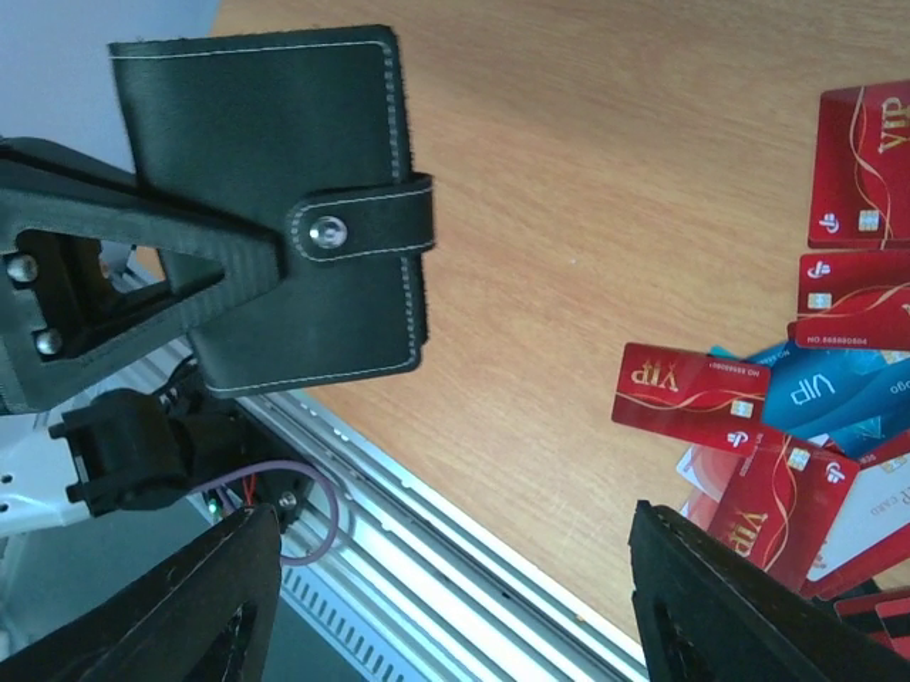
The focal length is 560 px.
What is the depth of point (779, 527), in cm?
31.5
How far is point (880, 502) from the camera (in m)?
0.293
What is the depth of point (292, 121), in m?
0.152
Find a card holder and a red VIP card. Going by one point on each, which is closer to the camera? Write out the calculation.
Card holder: pixel (276, 131), depth ≈ 15.3 cm
Red VIP card: pixel (860, 198), depth ≈ 30.4 cm
Comparison: 15.3 < 30.4
Closer to the camera: card holder
